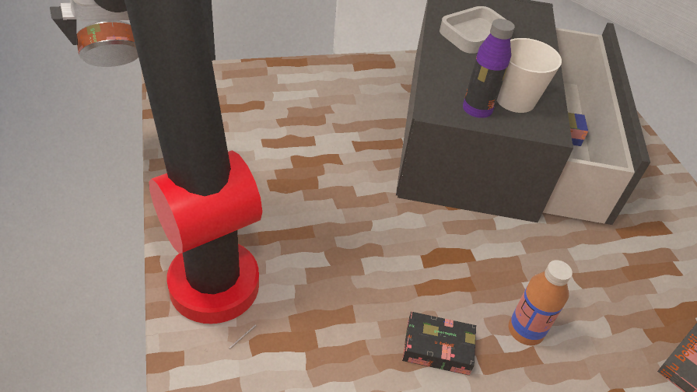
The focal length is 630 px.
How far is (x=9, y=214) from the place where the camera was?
6.186 ft

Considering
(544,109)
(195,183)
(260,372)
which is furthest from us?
(544,109)

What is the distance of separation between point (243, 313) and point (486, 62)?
47.7cm

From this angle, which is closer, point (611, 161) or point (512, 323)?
point (512, 323)

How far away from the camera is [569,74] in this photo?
4.151ft

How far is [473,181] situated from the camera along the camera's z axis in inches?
38.49

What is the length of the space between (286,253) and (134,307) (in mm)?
946

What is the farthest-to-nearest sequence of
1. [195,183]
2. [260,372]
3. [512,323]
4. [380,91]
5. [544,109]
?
[380,91] > [544,109] > [512,323] > [260,372] > [195,183]

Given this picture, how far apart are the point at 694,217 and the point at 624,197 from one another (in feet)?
0.611

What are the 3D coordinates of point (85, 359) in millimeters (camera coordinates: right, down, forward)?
(-665, 415, 1590)

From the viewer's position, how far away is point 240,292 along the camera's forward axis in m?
0.833

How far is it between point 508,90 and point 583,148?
299 millimetres

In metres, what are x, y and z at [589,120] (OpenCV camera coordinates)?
(0.447, -0.141, 1.164)

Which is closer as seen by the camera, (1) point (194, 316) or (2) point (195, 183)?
(2) point (195, 183)

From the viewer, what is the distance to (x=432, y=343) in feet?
2.676

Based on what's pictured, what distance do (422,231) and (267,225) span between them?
0.241 m

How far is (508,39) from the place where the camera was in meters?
0.849

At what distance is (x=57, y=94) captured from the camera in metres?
2.282

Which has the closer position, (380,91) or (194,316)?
(194,316)

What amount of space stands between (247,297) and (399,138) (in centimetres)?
44.5

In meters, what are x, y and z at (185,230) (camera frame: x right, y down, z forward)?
(-0.180, 0.038, 0.694)

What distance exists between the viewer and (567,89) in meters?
1.267

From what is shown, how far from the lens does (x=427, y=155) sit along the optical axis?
0.954 metres
